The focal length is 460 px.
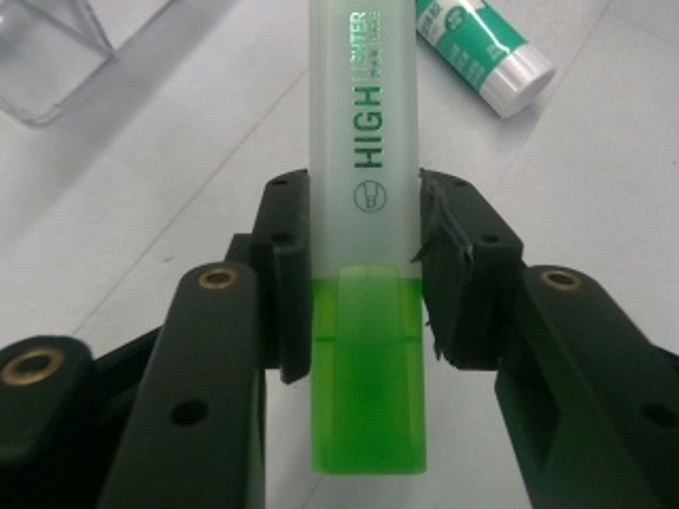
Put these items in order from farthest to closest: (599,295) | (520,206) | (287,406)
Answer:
1. (520,206)
2. (287,406)
3. (599,295)

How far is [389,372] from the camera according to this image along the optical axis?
8.9cm

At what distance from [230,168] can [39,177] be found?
0.230ft

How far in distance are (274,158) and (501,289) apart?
11.7cm

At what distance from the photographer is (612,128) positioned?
19.3 cm

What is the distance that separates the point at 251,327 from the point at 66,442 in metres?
0.027

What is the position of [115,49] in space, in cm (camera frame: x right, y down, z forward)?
(-9.1, -8.4, 18.5)

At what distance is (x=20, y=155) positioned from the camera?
170mm

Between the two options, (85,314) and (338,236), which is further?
(85,314)

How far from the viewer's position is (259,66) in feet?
0.625

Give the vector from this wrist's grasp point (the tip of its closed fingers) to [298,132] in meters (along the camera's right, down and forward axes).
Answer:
(-0.020, -0.043, 0.074)

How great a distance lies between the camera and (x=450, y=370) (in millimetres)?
154

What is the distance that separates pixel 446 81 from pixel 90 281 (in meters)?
0.159

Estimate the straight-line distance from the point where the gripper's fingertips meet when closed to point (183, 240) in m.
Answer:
0.081

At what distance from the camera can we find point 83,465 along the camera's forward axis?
0.060 m

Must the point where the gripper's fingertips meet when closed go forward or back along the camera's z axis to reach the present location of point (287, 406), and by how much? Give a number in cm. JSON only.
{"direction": "forward", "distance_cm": 3.9}

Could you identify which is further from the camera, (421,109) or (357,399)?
(421,109)

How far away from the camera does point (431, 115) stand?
0.188 m

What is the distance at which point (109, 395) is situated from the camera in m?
0.070

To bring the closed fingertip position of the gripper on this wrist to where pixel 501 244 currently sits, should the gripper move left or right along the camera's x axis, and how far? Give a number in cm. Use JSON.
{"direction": "right", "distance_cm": 2.5}

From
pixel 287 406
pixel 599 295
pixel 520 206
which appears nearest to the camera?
pixel 599 295

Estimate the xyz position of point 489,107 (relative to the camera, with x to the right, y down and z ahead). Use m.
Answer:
(0.062, -0.061, 0.192)

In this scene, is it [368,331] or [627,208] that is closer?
[368,331]

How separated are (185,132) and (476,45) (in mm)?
116

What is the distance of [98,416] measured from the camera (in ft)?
0.215

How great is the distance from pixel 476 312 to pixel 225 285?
0.044 metres

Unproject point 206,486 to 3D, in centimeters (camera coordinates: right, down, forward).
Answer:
(-1.3, 2.3, 4.5)
